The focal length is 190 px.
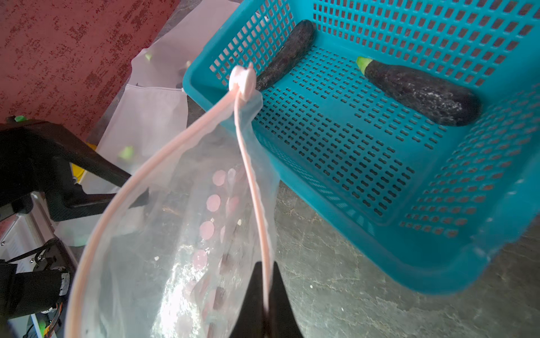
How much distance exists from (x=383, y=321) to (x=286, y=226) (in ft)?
0.454

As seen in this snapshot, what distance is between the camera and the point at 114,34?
0.525 m

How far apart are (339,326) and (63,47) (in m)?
0.761

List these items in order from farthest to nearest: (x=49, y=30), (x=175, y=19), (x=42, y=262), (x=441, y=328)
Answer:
(x=175, y=19), (x=49, y=30), (x=42, y=262), (x=441, y=328)

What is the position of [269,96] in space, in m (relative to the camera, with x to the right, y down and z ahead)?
(0.005, -0.116, 0.340)

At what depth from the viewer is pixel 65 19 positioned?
0.443m

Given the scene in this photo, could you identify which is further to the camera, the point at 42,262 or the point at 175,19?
the point at 175,19

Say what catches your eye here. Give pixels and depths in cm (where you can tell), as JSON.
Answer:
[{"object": "zip-top bag", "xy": [175, 249]}, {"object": "eggplant", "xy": [421, 93], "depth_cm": 22.4}, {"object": "teal basket", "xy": [423, 272], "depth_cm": 12.5}]

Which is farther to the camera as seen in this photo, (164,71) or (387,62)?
(164,71)

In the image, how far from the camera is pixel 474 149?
0.186 meters

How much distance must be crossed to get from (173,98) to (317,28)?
30.1cm

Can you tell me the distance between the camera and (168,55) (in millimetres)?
445

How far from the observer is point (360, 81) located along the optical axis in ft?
0.956

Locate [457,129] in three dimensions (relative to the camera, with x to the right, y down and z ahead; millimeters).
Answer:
(230, -41, 228)

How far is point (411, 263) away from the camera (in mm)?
133

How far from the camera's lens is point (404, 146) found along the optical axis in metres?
0.243

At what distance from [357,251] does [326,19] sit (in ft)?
1.094

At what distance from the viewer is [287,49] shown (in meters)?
0.314
